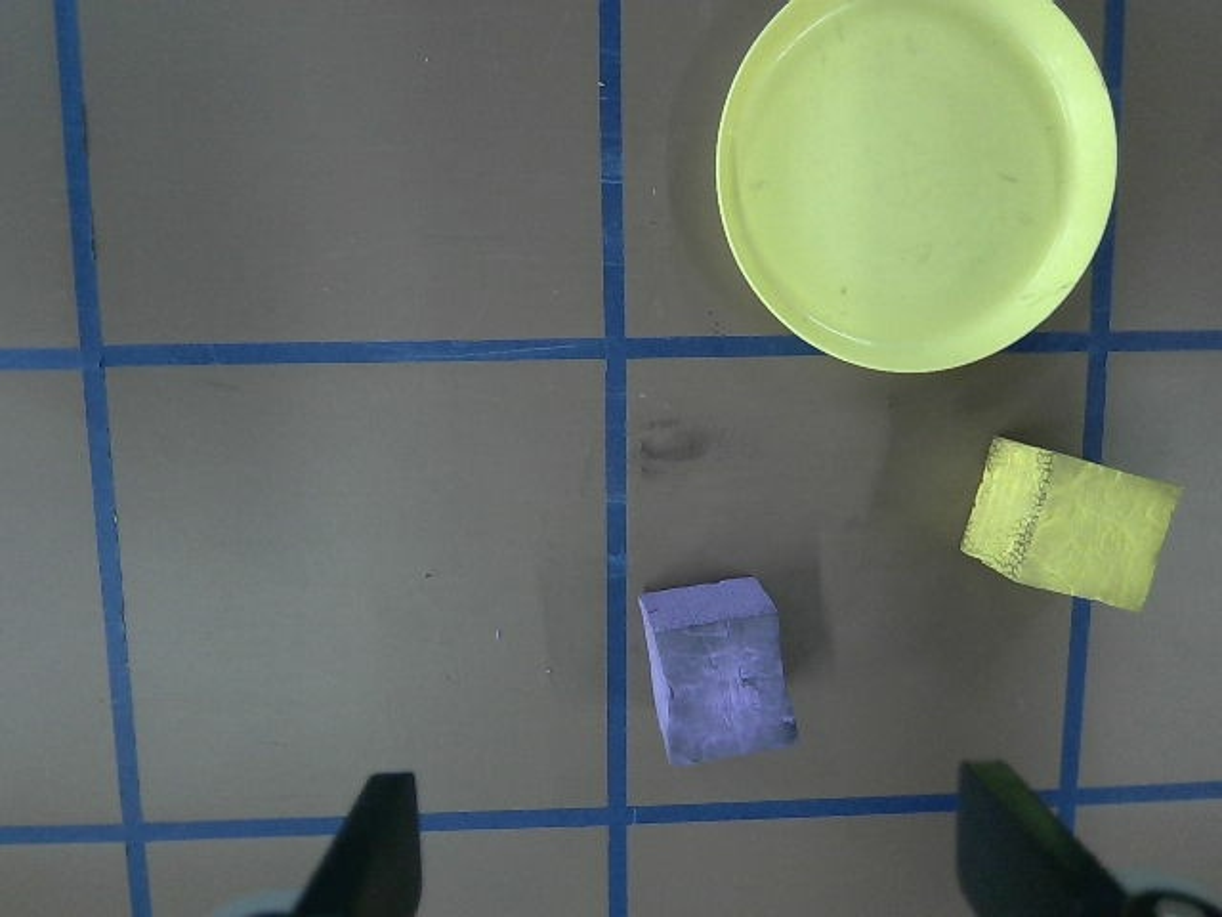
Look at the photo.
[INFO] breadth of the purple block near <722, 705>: 2 inches.
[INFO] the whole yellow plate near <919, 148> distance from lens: 16 inches.
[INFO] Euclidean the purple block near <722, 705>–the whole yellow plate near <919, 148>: 11 inches.
